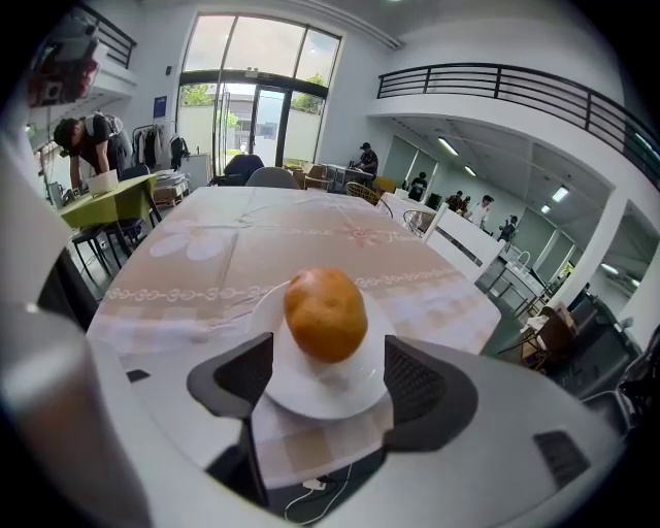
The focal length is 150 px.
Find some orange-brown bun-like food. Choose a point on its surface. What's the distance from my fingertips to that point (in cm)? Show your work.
Where the fingertips would meet: pixel (319, 334), depth ~ 10.7 cm
Orange-brown bun-like food: pixel (324, 305), depth ~ 10.5 cm
Ahead = object depth - fingertip depth = 10.5 - 10.7 = -0.2 cm
Right of the fingertips ~ 0.3 cm
Down from the fingertips ~ -2.2 cm
Total distance = sqrt(ahead**2 + right**2 + down**2) = sqrt((-0.2)**2 + 0.3**2 + (-2.2)**2) = 2.2 cm
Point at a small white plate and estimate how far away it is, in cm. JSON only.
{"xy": [315, 389], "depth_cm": 10.1}
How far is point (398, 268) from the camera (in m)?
0.282
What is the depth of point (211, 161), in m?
2.661
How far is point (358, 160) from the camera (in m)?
4.010
